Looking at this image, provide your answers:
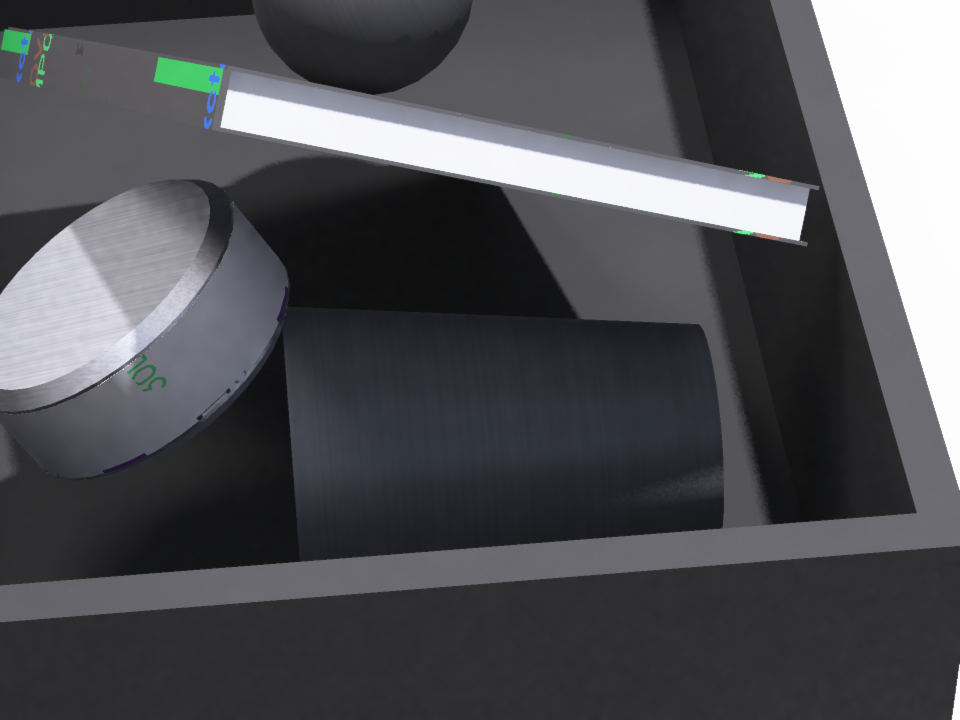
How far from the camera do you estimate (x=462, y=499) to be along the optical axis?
80.2 cm

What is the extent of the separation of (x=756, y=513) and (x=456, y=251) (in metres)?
0.146

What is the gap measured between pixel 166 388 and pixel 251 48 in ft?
0.940

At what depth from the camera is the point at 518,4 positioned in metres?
1.068

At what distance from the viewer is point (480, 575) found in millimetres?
706

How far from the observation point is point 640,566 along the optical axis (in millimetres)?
707

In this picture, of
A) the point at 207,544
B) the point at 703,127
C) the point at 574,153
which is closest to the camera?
the point at 574,153

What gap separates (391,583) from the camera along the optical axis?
70.4 cm

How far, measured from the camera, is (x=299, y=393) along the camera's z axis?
79.9 centimetres

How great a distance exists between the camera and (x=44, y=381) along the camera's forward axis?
79.1 cm

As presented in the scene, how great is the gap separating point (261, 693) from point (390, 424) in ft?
0.338

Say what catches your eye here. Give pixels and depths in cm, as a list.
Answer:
- cup (496,430): 80.3 cm

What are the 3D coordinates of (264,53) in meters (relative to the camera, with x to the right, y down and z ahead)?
(-0.073, -0.104, 1.049)

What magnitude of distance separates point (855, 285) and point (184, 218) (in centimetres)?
17.7

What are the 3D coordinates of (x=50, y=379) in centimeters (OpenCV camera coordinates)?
(-11.0, 0.5, 79.0)

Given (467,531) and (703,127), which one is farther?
(703,127)

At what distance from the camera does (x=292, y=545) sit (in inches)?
34.51

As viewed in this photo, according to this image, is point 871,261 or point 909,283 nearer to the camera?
point 871,261
